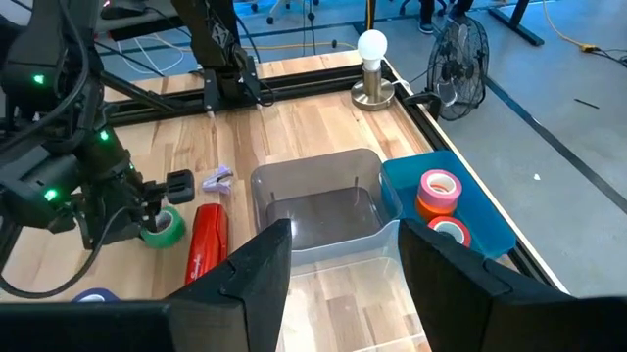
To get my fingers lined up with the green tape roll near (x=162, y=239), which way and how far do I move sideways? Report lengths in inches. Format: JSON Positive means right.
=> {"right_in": -10}
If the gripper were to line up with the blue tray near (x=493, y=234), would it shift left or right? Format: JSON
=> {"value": "right"}
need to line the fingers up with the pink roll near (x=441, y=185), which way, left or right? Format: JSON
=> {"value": "right"}
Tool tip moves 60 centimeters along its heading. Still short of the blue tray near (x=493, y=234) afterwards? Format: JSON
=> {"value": false}
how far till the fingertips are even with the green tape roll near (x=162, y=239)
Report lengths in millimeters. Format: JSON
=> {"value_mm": 312}
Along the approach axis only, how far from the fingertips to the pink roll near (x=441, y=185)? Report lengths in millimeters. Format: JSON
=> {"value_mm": 368}
